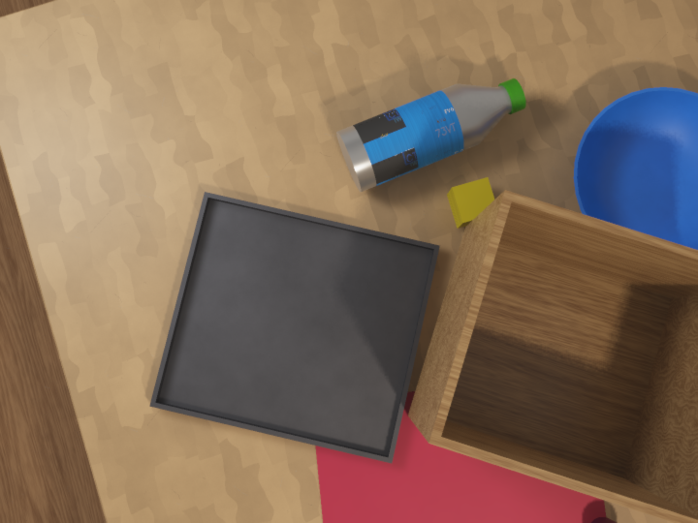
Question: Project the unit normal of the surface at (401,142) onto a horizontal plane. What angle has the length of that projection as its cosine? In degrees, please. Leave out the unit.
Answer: 74

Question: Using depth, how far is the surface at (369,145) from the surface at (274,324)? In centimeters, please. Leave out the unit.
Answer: 18.6

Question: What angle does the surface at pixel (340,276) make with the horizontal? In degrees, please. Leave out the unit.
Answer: 0

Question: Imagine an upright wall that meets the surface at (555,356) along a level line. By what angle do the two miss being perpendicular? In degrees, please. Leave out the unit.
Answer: 0

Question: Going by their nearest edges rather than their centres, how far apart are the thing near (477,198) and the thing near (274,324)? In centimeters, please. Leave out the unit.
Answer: 2.6

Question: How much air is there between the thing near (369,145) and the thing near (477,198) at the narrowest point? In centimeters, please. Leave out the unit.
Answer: 2.8

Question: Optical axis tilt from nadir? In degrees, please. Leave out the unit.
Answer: 6

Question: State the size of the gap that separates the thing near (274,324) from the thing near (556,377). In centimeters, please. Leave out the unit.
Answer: 0.6

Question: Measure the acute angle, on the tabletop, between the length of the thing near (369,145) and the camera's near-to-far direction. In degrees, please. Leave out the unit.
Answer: 67

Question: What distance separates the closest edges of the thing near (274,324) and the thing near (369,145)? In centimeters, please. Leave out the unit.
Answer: 3.2

